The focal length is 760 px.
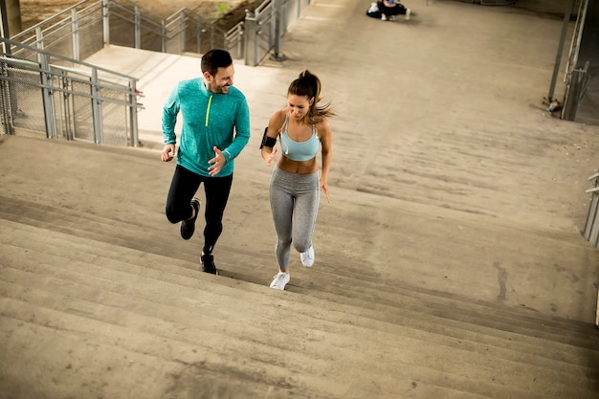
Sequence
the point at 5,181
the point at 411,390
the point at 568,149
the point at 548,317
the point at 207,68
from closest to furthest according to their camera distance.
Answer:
the point at 411,390 < the point at 207,68 < the point at 548,317 < the point at 5,181 < the point at 568,149

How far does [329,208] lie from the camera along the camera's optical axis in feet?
24.4

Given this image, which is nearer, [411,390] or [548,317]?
[411,390]

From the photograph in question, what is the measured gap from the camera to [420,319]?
16.1 ft

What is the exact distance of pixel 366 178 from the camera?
10250mm

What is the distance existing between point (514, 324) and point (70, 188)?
13.0 feet

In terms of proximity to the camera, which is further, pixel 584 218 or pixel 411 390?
pixel 584 218

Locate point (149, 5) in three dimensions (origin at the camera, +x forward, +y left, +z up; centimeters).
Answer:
(2277, 449, 583)

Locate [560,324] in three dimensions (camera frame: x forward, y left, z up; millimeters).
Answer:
(5395, -1855, -892)

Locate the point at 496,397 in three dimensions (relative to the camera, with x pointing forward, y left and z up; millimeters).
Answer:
(3641, -944, -951)

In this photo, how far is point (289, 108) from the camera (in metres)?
4.54

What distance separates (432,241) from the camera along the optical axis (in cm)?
694

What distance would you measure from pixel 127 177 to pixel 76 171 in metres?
0.48

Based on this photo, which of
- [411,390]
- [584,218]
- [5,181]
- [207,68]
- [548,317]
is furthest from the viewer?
[584,218]

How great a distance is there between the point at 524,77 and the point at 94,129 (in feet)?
27.4

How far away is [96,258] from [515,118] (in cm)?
946

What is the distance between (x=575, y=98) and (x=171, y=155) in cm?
955

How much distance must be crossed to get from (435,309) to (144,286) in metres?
2.16

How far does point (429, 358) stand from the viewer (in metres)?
3.92

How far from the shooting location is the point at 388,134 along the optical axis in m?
11.7

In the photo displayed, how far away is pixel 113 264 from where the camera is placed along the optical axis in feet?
15.1

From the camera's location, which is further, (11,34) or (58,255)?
(11,34)

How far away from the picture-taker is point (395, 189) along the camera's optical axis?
9883mm
